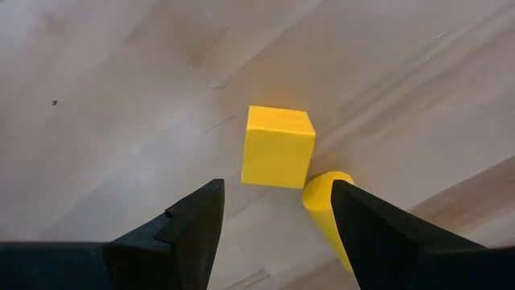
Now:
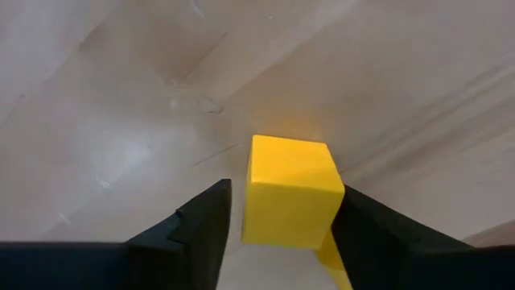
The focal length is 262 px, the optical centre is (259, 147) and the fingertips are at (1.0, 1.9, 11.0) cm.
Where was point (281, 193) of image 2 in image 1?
[270, 136]
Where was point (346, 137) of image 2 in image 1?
[322, 105]
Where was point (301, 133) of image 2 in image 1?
[286, 103]
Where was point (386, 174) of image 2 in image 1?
[357, 137]
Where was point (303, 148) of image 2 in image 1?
[288, 113]
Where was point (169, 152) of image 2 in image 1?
[186, 121]
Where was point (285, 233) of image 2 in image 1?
[274, 172]
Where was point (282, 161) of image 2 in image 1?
[271, 118]
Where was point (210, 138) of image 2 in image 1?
[217, 108]
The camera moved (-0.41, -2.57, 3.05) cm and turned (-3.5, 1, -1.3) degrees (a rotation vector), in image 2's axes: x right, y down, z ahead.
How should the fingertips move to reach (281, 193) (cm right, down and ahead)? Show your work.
In image 1: (270, 136)
Lens distortion: small
Corrected for the turn = (270, 136) rotated by (3.5, -1, 1.3) degrees = (266, 120)
Parallax in y = 120 - 193 = -73 px
Pixels from centre = 120 - 147 = -27 px
Depth = (focal length * move down - pixels from centre * move ahead) / parallax = (262 * (-2.57) - (-27) * 3.05) / (-73) = (-673.34 - (-82.35)) / (-73) = -590.99 / (-73) = 8.1 cm
Right of the camera = (x - centre x) * depth / focal length = (281 - 259) * 8.1 / 262 = 0.7 cm
Down from the camera = (y - centre y) * depth / focal length = (193 - 147) * 8.1 / 262 = 1.4 cm
From the fingertips = (right, down, depth) - fingertips = (0.7, 1.4, 8.1) - (1.0, 1.9, 11.0) = (-0.3, -0.5, -2.9) cm
Between the fingers? maybe
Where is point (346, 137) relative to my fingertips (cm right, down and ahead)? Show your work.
In image 1: (322, 105)
Lens distortion: small
Corrected for the turn = (322, 105) rotated by (3.5, -1, 1.3) degrees = (319, 90)
Parallax in y = 90 - 137 = -47 px
Pixels from centre = 90 - 147 = -57 px
Depth = (focal length * move down - pixels from centre * move ahead) / parallax = (262 * (-2.57) - (-57) * 3.05) / (-47) = (-673.34 - (-173.85)) / (-47) = -499.49 / (-47) = 10.6 cm
Right of the camera = (x - centre x) * depth / focal length = (346 - 259) * 10.6 / 262 = 3.5 cm
Down from the camera = (y - centre y) * depth / focal length = (137 - 147) * 10.6 / 262 = -0.4 cm
From the fingertips = (right, down, depth) - fingertips = (3.5, -0.4, 10.6) - (1.0, 1.9, 11.0) = (2.5, -2.3, -0.4) cm
Between the fingers? no
